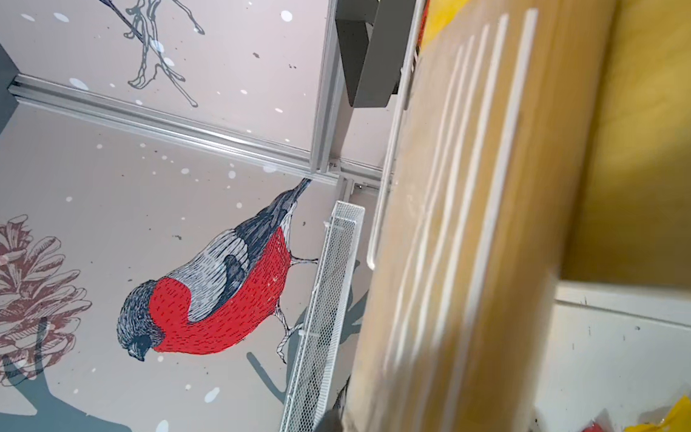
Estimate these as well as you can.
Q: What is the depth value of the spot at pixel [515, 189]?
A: Approx. 6.1 cm
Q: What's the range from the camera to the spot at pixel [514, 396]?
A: Approx. 6.3 cm
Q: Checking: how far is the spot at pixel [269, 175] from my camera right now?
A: Approx. 85.5 cm
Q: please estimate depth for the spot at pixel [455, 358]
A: Approx. 6.4 cm
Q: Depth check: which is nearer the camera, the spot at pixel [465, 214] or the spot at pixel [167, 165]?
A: The spot at pixel [465, 214]
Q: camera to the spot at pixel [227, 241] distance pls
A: Approx. 80.6 cm
